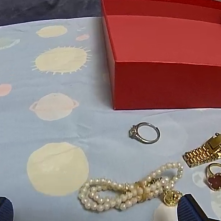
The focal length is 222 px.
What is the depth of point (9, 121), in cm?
18.6
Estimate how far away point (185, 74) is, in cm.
16.1
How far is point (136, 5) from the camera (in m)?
0.320
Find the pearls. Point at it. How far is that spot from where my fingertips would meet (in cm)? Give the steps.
Where the fingertips would meet: at (95, 197), depth ≈ 13.1 cm
Pearls: at (127, 191), depth ≈ 13.4 cm
Ahead = object depth − fingertip depth = 13.4 − 13.1 = 0.3 cm
Right of the fingertips ≈ 2.0 cm
Down from the fingertips ≈ -0.3 cm
Straight-line distance = √(ahead² + right² + down²) = √(0.3² + 2.0² + (-0.3)²) = 2.0 cm
